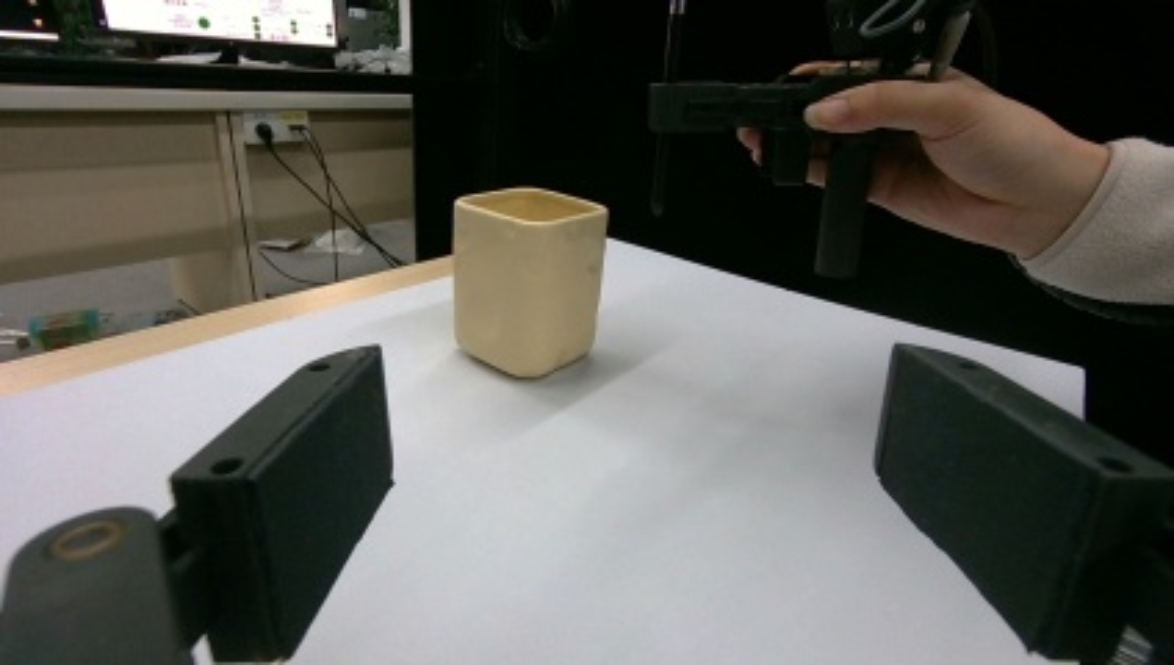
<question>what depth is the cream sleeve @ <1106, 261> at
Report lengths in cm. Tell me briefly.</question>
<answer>The cream sleeve @ <1106, 261> appears at a camera distance of 28.9 cm.</answer>
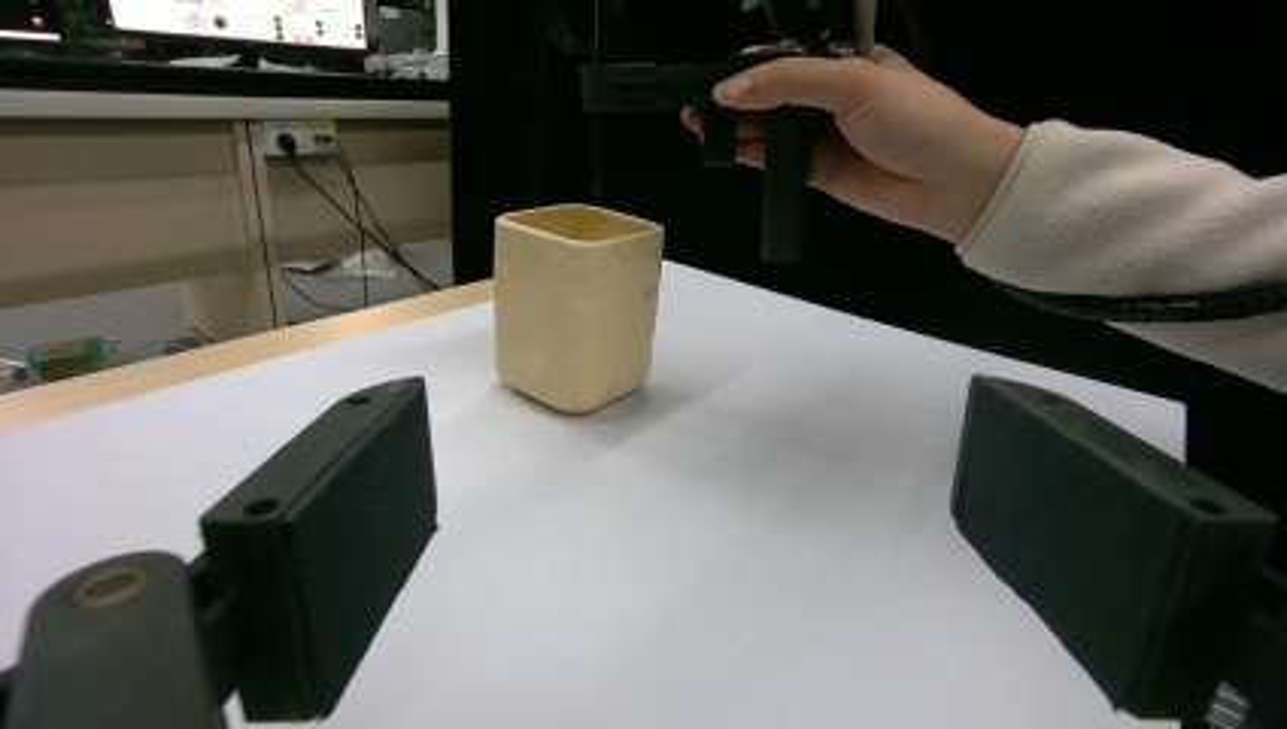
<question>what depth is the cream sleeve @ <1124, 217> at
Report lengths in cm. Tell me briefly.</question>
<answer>The cream sleeve @ <1124, 217> appears at a camera distance of 28.5 cm.</answer>
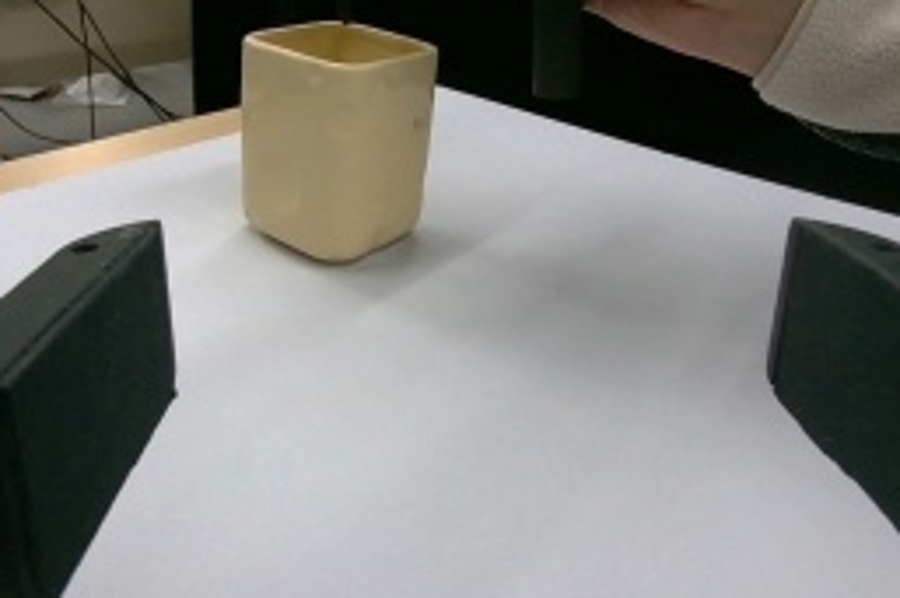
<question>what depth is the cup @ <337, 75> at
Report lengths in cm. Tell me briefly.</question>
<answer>The cup @ <337, 75> appears at a camera distance of 35.5 cm.</answer>
